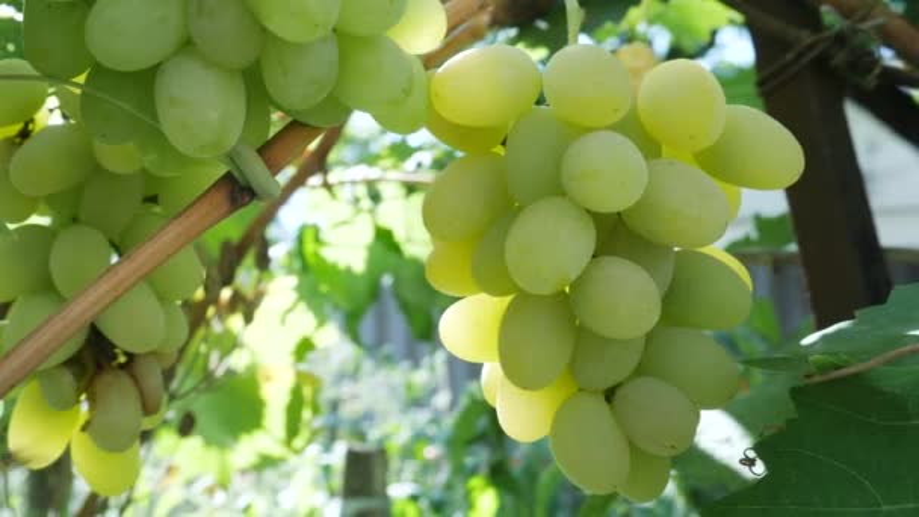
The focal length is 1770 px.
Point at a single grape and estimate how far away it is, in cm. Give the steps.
Position in the image: (200, 105)
Endpoints: (177, 53), (221, 153)
Span in the image = √((221 - 177)² + (153 - 53)²) = 109 px
Physical span ≈ 2.9 cm
Distance = focal length × physical span / span in the image = 1770 × 2.9 / 109 = 47.1 cm
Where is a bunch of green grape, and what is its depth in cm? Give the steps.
Position in the image: (596, 250)
Endpoints: (578, 46), (618, 490)
Span in the image = √((618 - 578)² + (490 - 46)²) = 446 px
Physical span ≈ 13.3 cm
Distance = focal length × physical span / span in the image = 1770 × 13.3 / 446 = 52.8 cm
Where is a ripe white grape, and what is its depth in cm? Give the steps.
Position in the image: (549, 245)
Endpoints: (523, 289), (575, 204)
Span in the image = √((575 - 523)² + (289 - 204)²) = 100 px
Physical span ≈ 2.8 cm
Distance = focal length × physical span / span in the image = 1770 × 2.8 / 100 = 49.6 cm
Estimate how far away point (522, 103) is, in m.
0.533
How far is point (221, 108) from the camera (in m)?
0.474
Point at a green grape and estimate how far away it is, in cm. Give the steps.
Position in the image: (679, 206)
Endpoints: (638, 200), (729, 216)
Span in the image = √((729 - 638)² + (216 - 200)²) = 92 px
Physical span ≈ 2.7 cm
Distance = focal length × physical span / span in the image = 1770 × 2.7 / 92 = 51.9 cm
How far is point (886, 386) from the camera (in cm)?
52.8
